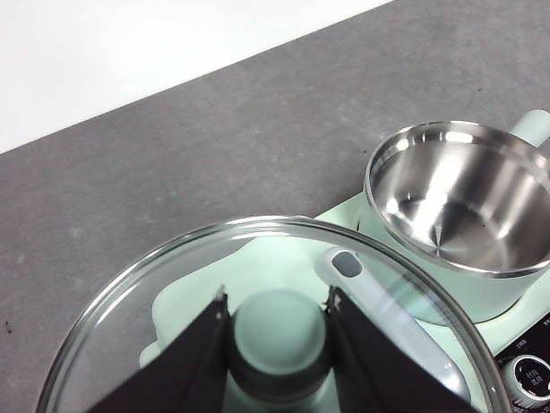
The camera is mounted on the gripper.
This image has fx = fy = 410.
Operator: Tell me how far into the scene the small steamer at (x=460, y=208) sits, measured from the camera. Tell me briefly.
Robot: About 15 inches.
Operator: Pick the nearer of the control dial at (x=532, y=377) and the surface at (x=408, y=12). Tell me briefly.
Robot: The control dial at (x=532, y=377), it seems.
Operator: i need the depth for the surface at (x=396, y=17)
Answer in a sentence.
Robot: Its depth is about 30 inches.
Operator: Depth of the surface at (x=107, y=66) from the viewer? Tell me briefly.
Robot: Depth: 23 inches.
